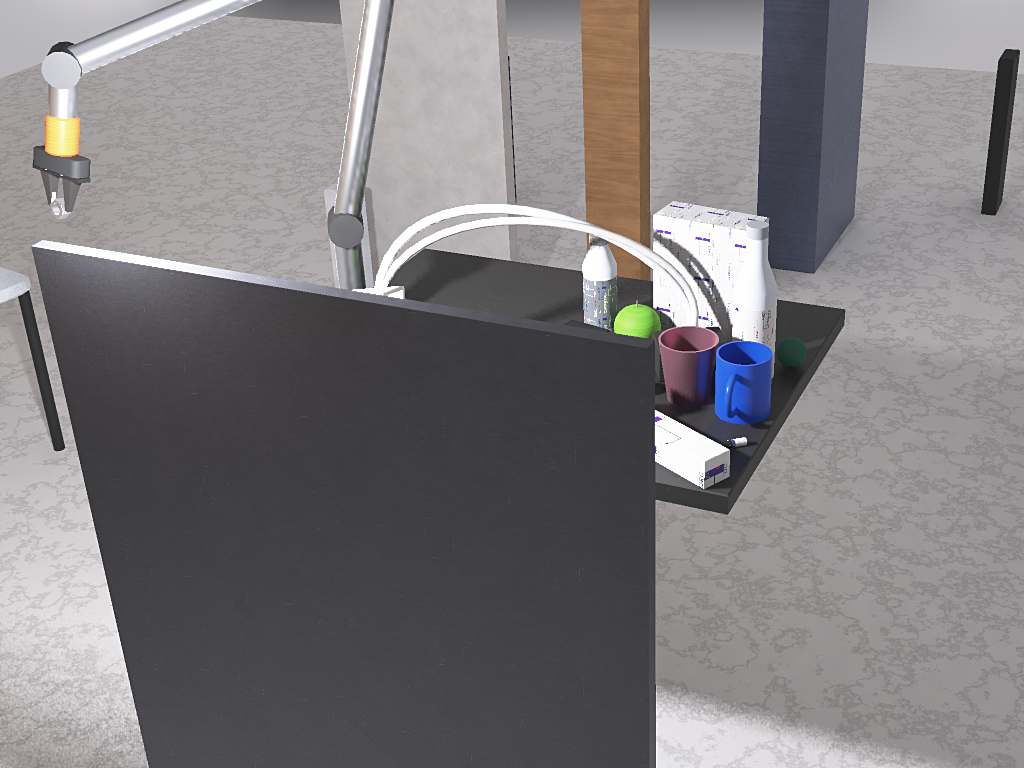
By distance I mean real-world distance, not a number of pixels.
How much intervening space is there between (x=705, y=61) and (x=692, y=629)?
13.437ft

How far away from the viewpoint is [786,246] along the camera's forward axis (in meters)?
4.23

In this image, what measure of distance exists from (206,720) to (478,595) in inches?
21.85

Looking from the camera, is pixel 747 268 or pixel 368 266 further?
pixel 368 266

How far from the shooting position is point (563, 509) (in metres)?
1.49

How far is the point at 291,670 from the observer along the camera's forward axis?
1.80 metres

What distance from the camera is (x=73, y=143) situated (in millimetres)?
1976

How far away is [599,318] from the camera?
2144mm

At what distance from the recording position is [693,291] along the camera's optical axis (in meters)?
2.08

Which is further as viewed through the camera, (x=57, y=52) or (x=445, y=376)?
(x=57, y=52)

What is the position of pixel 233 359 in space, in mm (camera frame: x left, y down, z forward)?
(316, -28, 1602)

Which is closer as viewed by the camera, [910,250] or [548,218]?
[548,218]

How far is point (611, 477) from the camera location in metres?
1.44

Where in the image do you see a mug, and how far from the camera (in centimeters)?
[743,382], 187.9 centimeters

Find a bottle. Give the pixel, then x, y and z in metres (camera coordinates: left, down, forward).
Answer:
(600, 284), at (-0.133, -0.149, 2.117)

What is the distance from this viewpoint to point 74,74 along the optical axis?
6.333 feet

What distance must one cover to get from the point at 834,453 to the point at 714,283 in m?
1.39

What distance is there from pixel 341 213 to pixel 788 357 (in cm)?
68.1

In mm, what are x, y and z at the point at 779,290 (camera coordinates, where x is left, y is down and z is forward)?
(-786, -275, 4142)
